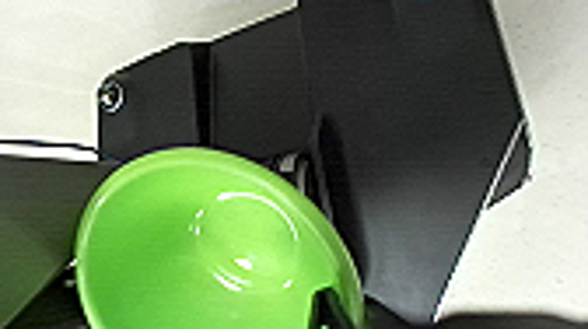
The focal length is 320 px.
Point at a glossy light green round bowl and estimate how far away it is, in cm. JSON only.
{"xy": [211, 250], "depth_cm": 17.9}
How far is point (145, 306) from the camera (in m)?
0.162
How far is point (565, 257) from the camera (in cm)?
56.6
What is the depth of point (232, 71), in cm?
53.1
